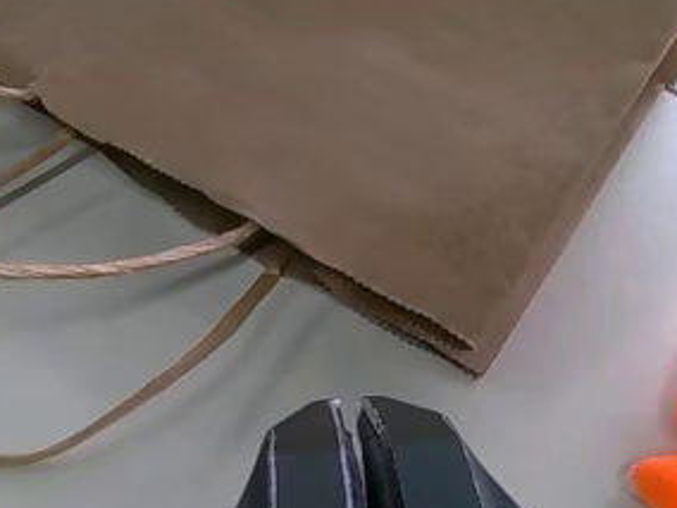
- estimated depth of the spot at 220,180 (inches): 9.7
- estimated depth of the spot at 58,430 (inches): 8.4
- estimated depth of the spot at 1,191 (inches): 10.3
